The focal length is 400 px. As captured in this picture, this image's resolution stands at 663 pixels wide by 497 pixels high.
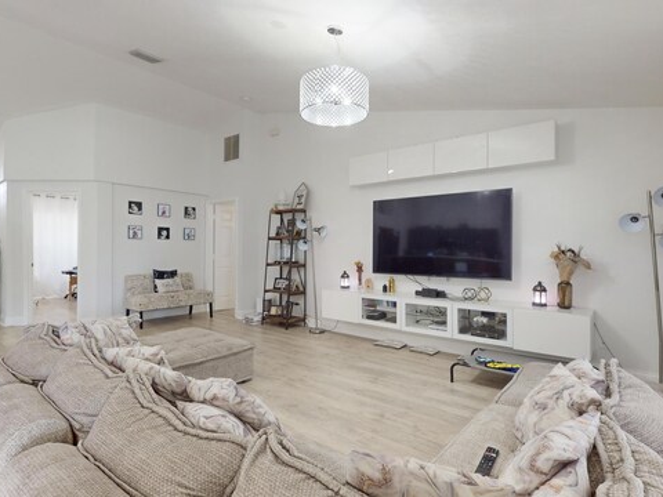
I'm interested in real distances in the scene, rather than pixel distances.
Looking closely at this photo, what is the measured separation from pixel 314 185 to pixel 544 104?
10.1 feet

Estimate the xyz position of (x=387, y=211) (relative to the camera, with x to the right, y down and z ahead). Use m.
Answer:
(0.69, -0.46, 4.96)

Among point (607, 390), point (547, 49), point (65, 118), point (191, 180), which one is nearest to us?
point (607, 390)

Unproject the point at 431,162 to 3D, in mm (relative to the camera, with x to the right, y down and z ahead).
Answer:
(1128, -981, 4537)

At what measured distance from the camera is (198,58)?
4157mm

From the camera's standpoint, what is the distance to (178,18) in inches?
130

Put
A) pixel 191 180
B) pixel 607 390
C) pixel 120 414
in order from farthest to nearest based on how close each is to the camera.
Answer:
pixel 191 180
pixel 607 390
pixel 120 414

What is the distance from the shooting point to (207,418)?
3.65 ft

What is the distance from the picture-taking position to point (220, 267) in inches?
285

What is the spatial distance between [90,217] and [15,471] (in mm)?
5583

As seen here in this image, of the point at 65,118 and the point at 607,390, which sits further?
the point at 65,118

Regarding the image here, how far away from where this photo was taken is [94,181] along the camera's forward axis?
5.70m

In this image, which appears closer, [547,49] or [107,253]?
[547,49]

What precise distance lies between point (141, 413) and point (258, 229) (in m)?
5.61

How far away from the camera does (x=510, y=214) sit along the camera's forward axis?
4.08 m

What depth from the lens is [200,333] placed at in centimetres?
350

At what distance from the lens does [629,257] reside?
361 cm

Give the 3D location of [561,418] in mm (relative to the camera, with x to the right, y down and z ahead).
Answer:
(726, 540, 1283)

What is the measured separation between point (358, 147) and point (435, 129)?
109 cm

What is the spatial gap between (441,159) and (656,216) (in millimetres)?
1967

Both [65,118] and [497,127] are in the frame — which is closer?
[497,127]

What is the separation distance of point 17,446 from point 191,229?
6.16 metres

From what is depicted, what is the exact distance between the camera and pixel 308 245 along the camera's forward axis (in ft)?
19.4
